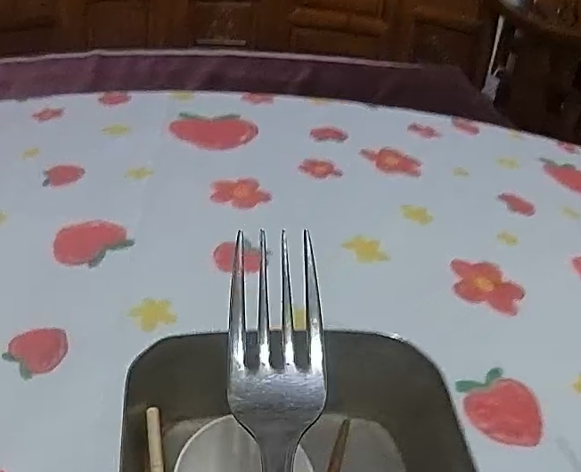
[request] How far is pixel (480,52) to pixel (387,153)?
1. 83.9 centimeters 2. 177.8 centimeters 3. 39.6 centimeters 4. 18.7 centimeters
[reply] 1
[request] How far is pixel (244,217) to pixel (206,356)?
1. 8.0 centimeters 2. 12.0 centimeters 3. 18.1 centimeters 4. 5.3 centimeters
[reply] 3
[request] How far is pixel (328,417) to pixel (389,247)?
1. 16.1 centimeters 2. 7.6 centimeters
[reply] 1
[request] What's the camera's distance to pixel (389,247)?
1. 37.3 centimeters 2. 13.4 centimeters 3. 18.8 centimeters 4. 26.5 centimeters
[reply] 1
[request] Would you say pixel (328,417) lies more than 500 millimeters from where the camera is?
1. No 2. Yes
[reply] 1
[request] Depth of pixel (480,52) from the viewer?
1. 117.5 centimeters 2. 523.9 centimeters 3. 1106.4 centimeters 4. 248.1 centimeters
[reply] 1
